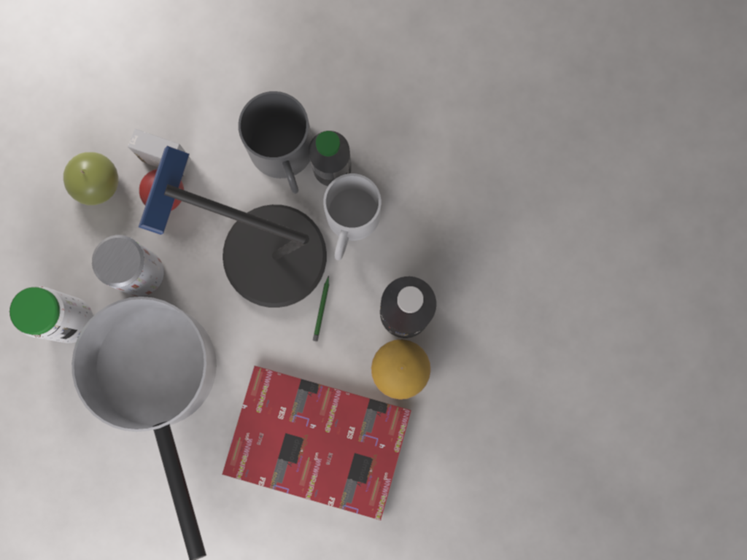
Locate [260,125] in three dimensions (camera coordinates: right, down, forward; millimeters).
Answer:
(-158, -216, 1338)

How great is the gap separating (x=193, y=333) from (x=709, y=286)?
27.93 inches

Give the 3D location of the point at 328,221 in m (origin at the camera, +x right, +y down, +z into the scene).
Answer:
(-0.060, -0.079, 1.281)

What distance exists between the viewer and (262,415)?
1.274 meters

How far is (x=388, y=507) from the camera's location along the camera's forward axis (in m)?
1.280

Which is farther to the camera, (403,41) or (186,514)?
(403,41)

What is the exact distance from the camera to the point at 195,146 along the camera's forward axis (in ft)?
4.392

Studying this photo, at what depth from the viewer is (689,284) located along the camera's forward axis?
1316mm

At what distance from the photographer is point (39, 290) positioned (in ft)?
3.816

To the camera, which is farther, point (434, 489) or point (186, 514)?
point (434, 489)

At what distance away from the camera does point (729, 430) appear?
1292 mm

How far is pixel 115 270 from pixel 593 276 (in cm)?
63.6

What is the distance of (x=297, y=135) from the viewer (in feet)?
4.385

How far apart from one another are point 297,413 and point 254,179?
32.8cm

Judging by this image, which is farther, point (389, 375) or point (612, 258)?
point (612, 258)

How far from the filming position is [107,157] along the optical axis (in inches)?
52.62

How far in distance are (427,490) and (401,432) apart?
0.087 meters
